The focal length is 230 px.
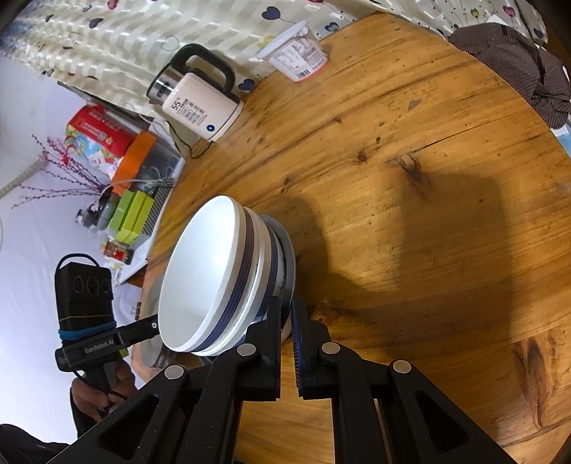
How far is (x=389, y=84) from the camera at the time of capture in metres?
0.20

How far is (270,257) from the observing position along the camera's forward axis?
12.8cm

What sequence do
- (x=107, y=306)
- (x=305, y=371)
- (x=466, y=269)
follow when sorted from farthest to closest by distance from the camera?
1. (x=107, y=306)
2. (x=466, y=269)
3. (x=305, y=371)

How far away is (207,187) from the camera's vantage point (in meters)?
0.43

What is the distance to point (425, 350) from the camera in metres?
0.10

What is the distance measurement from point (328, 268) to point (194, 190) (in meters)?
0.42

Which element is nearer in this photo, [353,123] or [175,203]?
[353,123]

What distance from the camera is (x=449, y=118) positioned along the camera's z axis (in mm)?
135

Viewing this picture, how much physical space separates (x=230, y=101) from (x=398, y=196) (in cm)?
51.8

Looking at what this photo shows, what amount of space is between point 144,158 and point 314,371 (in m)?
0.91

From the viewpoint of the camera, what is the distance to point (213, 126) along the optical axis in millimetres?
513

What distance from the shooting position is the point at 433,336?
96mm

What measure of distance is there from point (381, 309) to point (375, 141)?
0.14 metres

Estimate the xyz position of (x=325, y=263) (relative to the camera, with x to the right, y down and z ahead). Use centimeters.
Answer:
(3.0, 2.3, 16.9)

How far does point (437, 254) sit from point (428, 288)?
0.02 metres

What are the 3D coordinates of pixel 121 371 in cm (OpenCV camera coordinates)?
(-17.4, 14.6, 16.4)

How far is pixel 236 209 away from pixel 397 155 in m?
0.13

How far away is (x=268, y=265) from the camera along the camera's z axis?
0.12m

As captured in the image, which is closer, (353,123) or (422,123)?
(422,123)

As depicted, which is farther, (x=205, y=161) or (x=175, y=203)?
(x=175, y=203)

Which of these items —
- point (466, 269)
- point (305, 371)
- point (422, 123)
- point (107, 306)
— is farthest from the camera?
point (107, 306)

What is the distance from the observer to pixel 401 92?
182 mm

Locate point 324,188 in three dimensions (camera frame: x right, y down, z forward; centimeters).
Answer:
(3.5, -3.9, 20.2)
